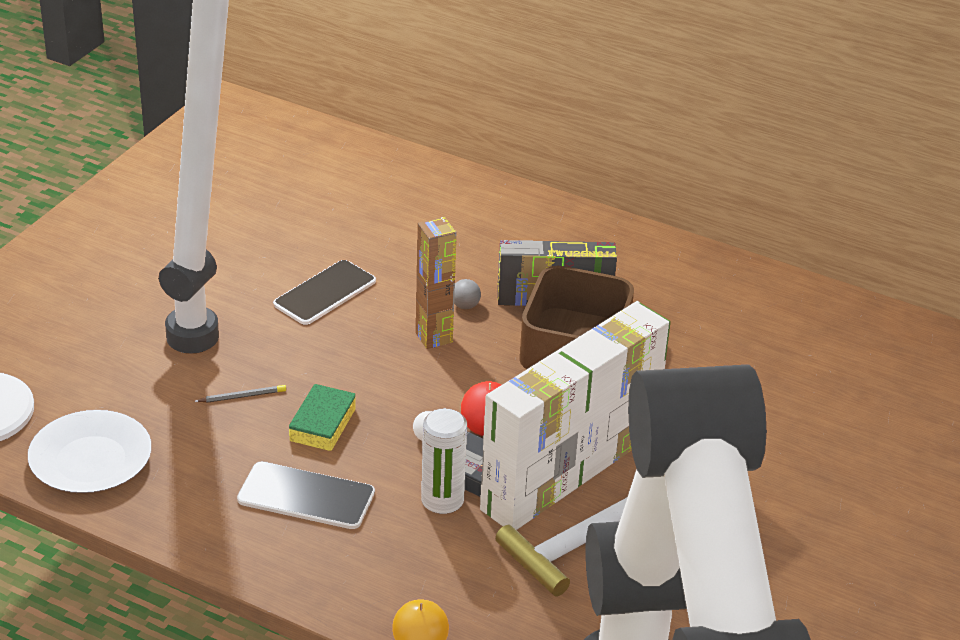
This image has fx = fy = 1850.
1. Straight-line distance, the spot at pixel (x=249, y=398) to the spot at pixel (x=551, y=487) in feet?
Straight line: 1.4ft.
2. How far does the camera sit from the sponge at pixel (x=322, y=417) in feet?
Somewhere near 7.9ft.
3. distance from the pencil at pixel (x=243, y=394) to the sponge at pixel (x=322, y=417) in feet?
Just about 0.4ft.
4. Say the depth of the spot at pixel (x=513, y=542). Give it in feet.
That's 7.3ft.
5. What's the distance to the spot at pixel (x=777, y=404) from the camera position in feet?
Approximately 8.2ft.
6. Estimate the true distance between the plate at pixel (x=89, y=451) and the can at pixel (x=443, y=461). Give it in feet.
About 1.5ft, straight-line.
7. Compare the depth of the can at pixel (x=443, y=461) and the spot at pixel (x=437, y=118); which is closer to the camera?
The can at pixel (x=443, y=461).
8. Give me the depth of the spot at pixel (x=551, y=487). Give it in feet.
7.5ft or so.
